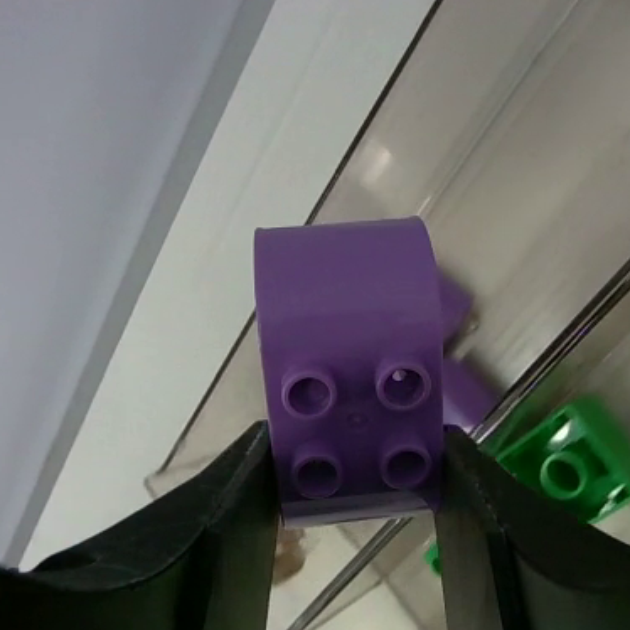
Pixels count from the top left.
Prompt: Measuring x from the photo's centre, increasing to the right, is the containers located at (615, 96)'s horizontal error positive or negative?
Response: Positive.

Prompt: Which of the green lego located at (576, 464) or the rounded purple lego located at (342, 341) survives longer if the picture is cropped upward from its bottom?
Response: The rounded purple lego.

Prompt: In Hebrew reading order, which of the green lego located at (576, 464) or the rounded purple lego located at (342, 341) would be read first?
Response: The green lego.

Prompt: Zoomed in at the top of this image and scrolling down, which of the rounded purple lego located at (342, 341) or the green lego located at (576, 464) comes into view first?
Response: The rounded purple lego.

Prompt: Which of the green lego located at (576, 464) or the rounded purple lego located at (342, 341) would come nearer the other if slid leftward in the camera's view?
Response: The green lego.

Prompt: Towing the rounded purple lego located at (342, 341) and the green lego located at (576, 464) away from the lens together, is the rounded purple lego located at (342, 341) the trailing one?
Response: Yes.

